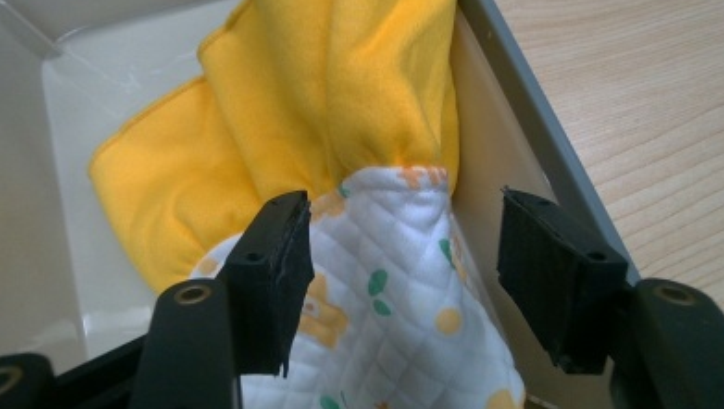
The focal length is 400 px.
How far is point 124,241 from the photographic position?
161 mm

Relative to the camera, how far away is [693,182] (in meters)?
0.208

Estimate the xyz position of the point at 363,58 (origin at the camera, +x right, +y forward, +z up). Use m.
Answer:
(0.000, 0.101, 0.037)

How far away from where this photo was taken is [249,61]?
0.475 ft

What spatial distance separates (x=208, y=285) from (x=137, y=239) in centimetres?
11.0

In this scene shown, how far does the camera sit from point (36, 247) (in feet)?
0.542

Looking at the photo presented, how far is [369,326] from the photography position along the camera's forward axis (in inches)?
4.82

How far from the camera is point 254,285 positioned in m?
0.070

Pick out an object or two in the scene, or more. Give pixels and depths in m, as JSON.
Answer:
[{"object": "yellow cloth", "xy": [324, 97], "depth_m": 0.111}]

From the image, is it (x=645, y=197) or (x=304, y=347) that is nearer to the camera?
(x=304, y=347)

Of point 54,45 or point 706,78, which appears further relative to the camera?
point 706,78

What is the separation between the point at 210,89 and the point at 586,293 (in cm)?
15.2

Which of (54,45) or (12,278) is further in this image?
(54,45)

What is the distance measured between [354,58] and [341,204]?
0.047 meters

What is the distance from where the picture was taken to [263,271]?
69 millimetres

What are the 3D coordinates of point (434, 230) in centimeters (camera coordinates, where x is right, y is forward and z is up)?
(1.9, 10.6, -0.7)

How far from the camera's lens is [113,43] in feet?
0.694
